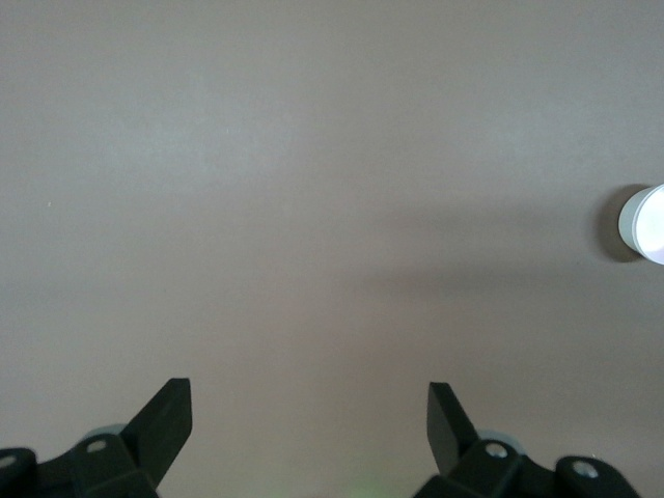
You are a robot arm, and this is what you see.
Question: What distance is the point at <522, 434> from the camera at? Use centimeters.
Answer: 66.2 centimetres

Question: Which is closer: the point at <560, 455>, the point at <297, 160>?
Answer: the point at <297, 160>

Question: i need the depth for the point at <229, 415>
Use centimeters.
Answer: 65.1 centimetres

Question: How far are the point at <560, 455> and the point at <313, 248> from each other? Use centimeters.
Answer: 54.2 centimetres

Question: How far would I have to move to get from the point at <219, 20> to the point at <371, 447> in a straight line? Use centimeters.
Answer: 68.9 centimetres

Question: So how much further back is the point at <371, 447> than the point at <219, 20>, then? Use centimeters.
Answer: 11.6 centimetres

